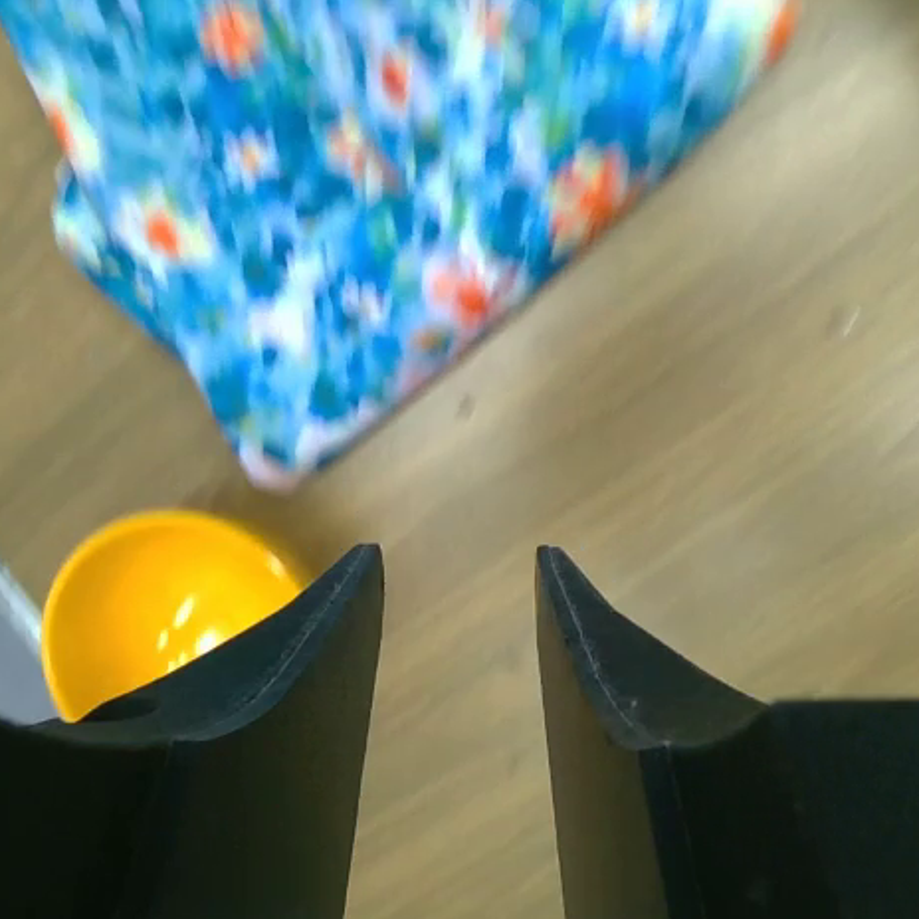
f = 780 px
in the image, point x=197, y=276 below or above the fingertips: above
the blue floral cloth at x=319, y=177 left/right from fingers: 5.5 cm to the left
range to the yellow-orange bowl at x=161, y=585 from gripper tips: 21.8 cm
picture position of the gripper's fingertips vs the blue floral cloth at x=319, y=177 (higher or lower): lower
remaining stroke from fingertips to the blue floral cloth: 17.8 cm
